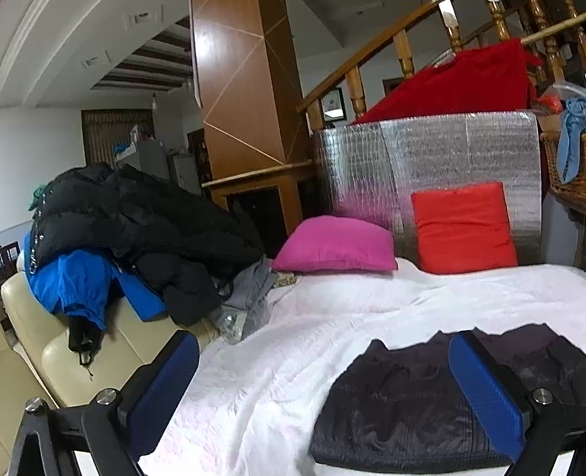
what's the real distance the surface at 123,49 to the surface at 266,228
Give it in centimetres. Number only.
319.8
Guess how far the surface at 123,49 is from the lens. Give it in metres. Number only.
2.585
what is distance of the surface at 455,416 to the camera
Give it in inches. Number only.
12.7
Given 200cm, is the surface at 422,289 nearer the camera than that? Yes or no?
yes
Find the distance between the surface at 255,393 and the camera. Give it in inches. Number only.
22.6
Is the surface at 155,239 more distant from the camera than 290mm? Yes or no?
yes
